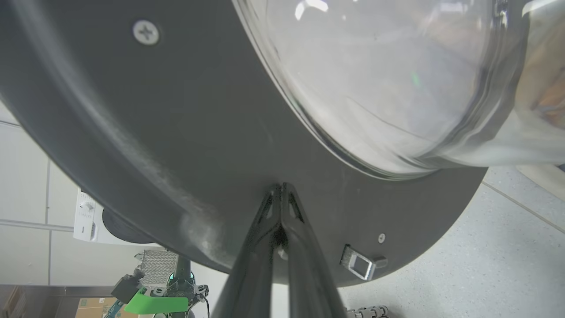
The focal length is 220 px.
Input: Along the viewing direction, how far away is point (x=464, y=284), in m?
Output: Estimated at 0.424 metres.
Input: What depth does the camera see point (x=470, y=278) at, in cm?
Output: 42.0 centimetres, roughly.
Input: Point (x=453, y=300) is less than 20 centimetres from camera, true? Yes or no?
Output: No
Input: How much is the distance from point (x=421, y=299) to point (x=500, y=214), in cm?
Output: Roughly 24.4 centimetres in a straight line.
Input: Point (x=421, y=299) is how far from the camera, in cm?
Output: I'd say 46.4 centimetres.
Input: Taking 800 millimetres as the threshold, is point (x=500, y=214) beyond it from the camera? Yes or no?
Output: No
